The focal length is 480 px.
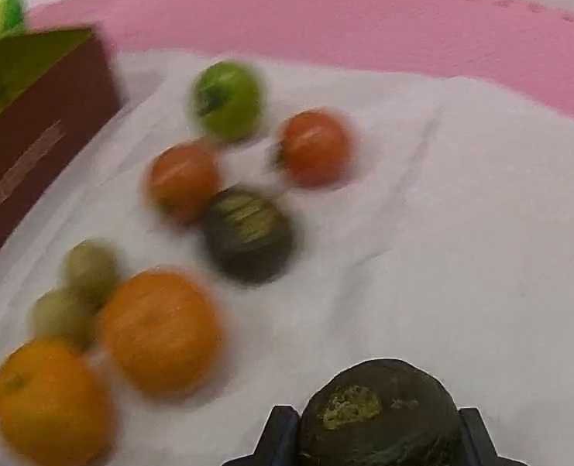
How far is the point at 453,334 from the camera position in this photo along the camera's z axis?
0.14m

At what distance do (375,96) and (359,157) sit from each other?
0.05m

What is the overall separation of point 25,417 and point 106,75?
0.20 meters

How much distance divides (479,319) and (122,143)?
195mm

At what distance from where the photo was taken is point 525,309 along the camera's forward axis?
0.476 feet

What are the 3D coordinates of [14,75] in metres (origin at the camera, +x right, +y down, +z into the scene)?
(-0.210, -0.123, 0.307)

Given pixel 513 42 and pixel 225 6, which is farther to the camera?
pixel 225 6

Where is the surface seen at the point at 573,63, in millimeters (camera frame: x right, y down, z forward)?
(174, -115, 250)

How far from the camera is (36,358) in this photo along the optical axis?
12.6cm

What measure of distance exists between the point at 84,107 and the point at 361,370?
21.2 cm

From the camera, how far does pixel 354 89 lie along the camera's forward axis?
24.5cm

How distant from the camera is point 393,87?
240mm

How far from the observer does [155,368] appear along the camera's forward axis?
5.04 inches

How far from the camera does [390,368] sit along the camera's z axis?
0.11 m

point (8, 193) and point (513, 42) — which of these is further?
point (513, 42)

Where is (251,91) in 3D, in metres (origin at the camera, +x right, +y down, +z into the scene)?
(-0.017, -0.063, 0.207)

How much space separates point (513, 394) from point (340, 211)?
94 mm

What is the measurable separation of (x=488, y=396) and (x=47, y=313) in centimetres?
14.6

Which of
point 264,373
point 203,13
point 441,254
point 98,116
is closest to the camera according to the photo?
point 264,373

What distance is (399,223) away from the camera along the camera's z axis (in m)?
0.18

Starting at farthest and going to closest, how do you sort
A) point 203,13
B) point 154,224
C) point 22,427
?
point 203,13
point 154,224
point 22,427

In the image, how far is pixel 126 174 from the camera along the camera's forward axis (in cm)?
22.3

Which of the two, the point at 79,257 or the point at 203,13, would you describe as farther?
the point at 203,13
